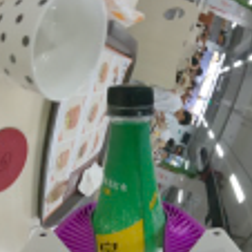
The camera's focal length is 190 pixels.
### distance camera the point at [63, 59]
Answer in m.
The point at [63, 59] sits about 0.163 m away.

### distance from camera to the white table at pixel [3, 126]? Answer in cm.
About 18.5 cm from the camera.

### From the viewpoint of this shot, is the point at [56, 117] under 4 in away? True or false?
False

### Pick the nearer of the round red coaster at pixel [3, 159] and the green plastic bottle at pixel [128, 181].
I'd say the green plastic bottle.

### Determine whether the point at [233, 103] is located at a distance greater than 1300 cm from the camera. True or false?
False

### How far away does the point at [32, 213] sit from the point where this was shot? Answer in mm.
It's about 308 mm away.

